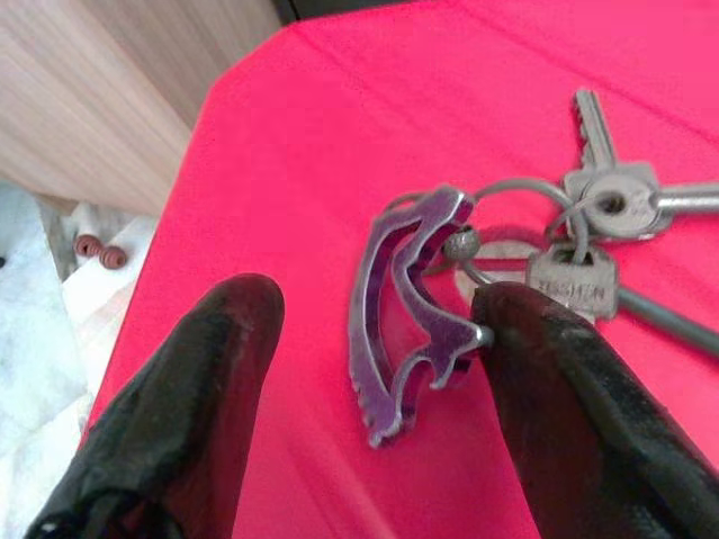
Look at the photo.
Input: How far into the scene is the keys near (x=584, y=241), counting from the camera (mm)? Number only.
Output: 115
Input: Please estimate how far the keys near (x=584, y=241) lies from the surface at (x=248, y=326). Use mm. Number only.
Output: 87
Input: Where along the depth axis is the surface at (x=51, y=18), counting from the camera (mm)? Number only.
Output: 342
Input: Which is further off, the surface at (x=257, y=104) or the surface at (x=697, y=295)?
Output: surface at (x=257, y=104)
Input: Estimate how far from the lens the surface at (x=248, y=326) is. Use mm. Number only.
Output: 76
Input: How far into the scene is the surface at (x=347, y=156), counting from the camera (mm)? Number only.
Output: 164
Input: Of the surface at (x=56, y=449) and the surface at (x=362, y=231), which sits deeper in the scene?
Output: surface at (x=56, y=449)
